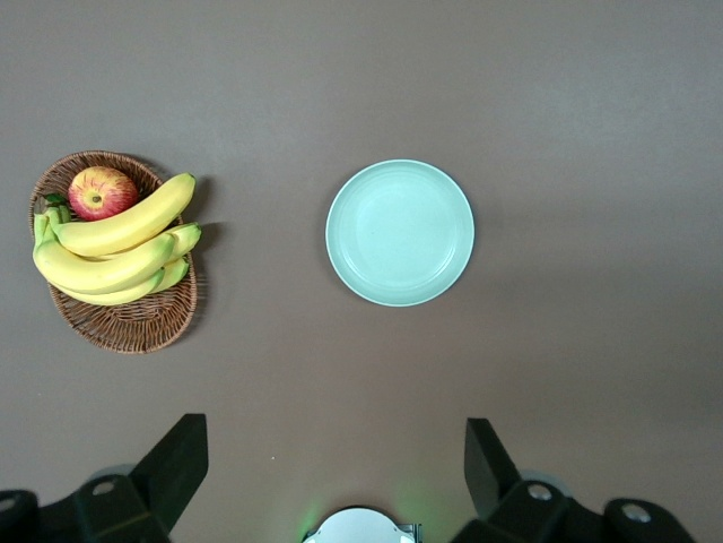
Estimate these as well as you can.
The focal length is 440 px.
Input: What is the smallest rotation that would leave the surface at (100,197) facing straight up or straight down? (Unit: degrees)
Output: 11
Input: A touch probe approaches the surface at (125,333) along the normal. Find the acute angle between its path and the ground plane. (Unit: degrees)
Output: 55
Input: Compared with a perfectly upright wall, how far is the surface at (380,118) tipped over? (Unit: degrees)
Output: 90
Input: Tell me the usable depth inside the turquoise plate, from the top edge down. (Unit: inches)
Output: 0.7
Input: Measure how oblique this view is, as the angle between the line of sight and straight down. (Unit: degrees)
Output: 13
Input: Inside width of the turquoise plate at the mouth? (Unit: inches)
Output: 7.4
